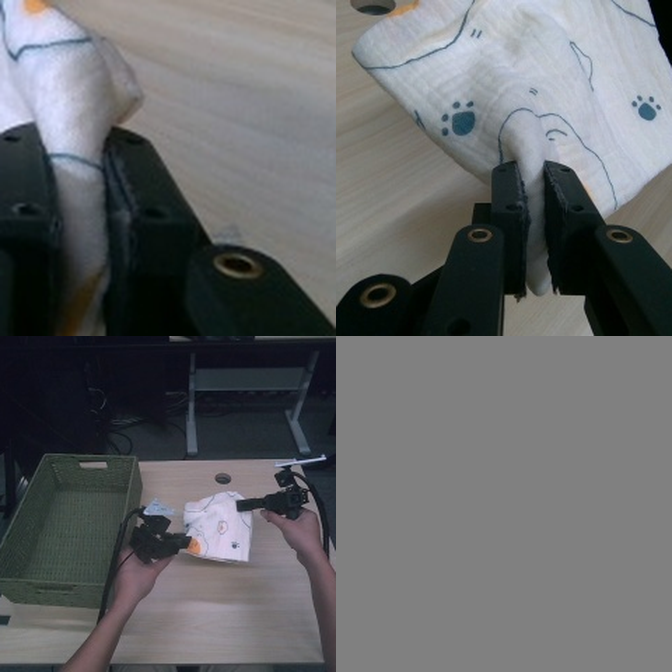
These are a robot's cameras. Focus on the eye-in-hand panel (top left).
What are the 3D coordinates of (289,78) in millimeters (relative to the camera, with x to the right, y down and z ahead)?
(51, -40, 272)

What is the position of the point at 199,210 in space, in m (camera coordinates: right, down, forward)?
(0.012, 0.018, 0.263)

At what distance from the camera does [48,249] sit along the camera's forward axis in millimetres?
77

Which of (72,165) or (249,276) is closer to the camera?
(249,276)

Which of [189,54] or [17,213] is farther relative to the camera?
[189,54]

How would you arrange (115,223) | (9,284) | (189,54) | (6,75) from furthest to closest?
(189,54) > (6,75) > (115,223) > (9,284)

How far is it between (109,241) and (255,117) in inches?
7.41

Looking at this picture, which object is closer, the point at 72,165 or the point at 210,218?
the point at 72,165

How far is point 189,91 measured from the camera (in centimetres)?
28.7

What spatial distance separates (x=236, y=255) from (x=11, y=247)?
0.029m

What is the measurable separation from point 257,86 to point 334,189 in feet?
0.189

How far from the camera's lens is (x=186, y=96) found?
287mm

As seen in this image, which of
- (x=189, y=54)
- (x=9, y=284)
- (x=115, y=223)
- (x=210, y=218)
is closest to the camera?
(x=9, y=284)

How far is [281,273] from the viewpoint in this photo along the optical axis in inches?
2.95

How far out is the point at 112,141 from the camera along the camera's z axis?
10.7 centimetres

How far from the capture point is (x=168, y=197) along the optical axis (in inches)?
3.42

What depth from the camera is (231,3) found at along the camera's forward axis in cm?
29.8

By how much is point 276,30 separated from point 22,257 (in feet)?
0.755

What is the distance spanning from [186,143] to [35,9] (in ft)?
0.487

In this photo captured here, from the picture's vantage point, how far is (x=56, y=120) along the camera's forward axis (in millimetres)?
104

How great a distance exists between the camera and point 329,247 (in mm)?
240

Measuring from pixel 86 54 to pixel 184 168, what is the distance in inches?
6.21

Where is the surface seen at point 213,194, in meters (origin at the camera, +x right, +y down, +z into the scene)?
(0.017, 0.011, 0.263)
